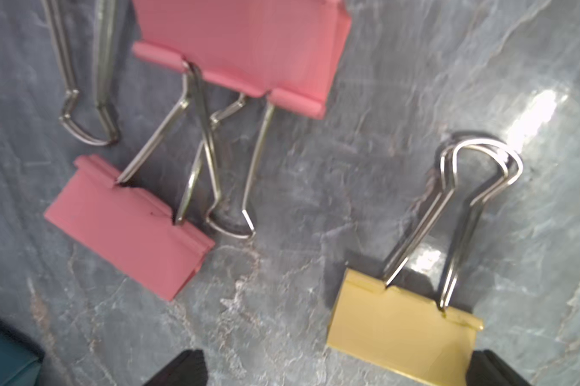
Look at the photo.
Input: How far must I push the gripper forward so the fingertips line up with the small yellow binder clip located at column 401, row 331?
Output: ~0.008 m
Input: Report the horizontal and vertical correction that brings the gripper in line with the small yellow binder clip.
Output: 0.023 m to the right, 0.008 m up
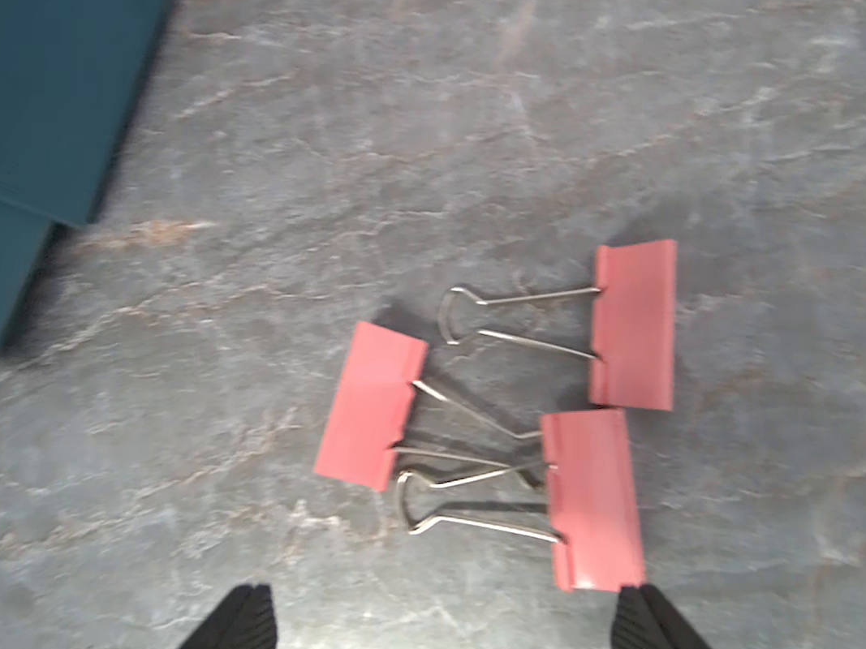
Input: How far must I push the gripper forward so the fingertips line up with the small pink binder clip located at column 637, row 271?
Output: ~0.104 m
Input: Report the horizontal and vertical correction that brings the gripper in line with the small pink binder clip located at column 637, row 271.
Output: 0.064 m to the right, 0.019 m up
